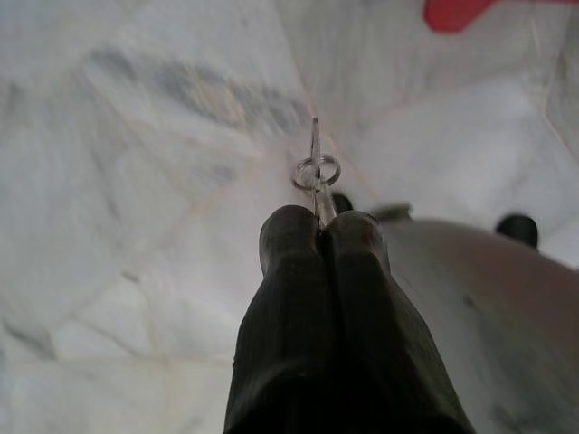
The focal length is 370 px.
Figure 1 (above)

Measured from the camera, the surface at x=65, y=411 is 0.753 metres away.
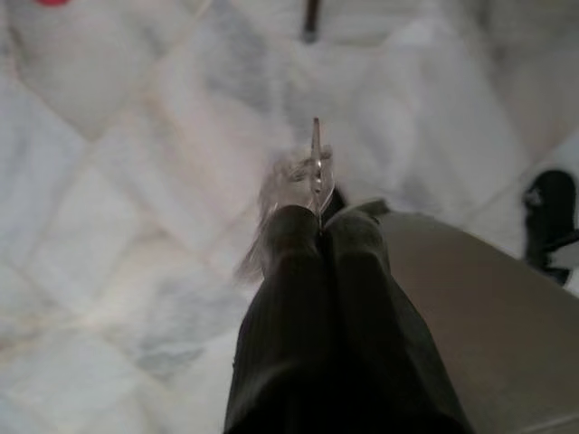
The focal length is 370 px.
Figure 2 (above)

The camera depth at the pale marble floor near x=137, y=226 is 0.621 metres.
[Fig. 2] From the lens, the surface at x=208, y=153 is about 0.602 metres away.
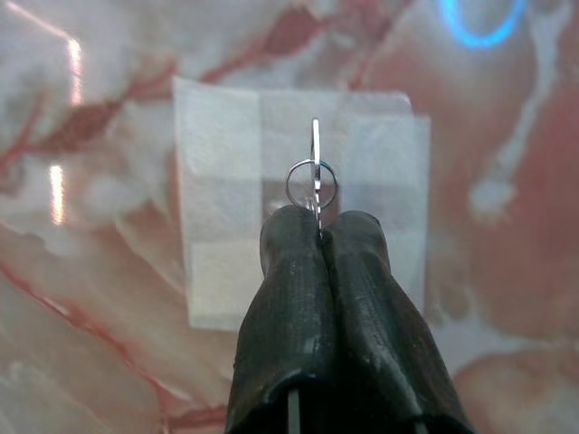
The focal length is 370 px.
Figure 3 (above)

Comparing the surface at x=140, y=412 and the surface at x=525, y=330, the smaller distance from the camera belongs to the surface at x=525, y=330.
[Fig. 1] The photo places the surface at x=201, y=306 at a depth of 0.655 metres.
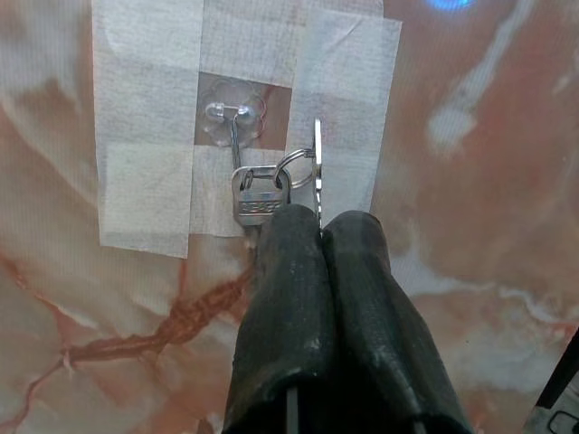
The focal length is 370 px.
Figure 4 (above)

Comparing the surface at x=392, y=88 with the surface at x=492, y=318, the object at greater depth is the surface at x=492, y=318.
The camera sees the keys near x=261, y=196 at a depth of 0.126 metres.
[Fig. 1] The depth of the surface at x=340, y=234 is 0.083 metres.
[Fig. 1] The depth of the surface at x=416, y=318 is 0.064 metres.
